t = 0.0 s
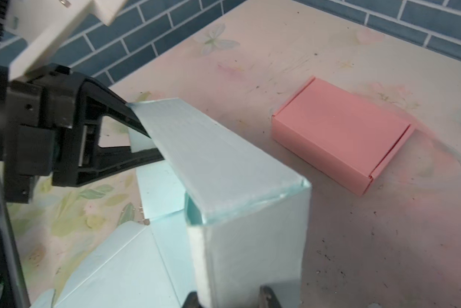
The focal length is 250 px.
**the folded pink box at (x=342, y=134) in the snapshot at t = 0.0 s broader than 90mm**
Yes.

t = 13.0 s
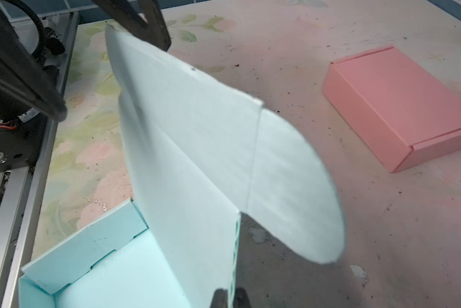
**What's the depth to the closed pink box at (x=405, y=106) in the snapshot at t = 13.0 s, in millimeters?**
288

